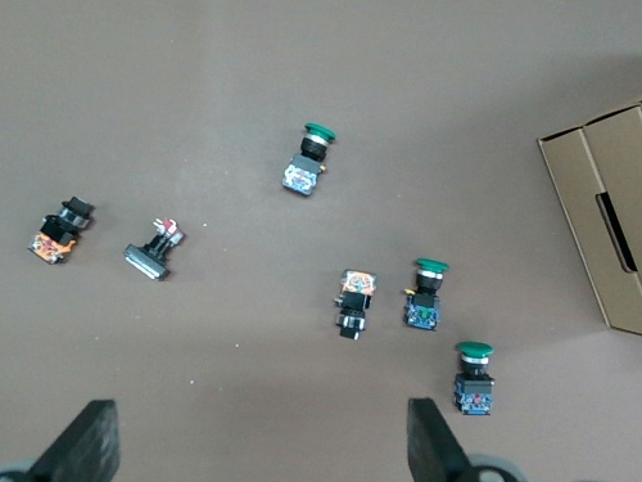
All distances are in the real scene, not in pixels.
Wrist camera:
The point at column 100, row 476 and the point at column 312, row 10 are 22 in apart.
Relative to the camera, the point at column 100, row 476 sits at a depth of 5 in.
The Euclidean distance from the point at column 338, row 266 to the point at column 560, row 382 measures 12 in.
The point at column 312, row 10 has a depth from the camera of 23 in.
